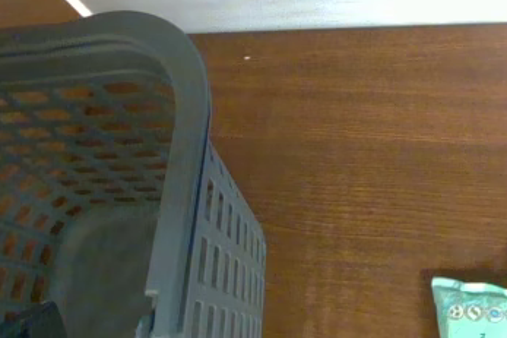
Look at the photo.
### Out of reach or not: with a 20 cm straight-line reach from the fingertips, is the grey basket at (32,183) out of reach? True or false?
True

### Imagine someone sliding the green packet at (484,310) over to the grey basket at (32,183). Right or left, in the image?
Left

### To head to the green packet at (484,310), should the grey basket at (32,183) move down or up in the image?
Down

